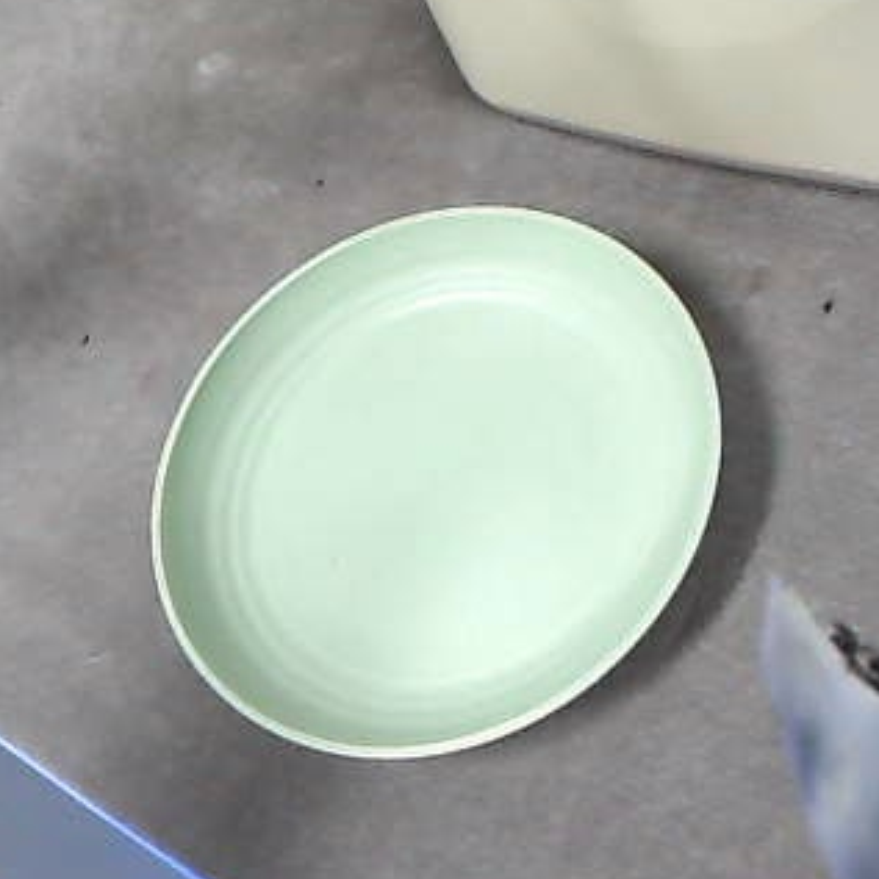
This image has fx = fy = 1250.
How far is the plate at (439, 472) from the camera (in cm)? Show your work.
True size ~ 19.8 cm
Edge pixels: (221, 698), (653, 267)
Apparent size = sqrt((653 - 221)**2 + (698 - 267)**2) = 610 px
Depth = focal length * true size / apparent size = 1250 * 19.8 / 610 = 40.6 cm
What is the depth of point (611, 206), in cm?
46.0
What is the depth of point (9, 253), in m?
0.590
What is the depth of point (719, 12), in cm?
36.1
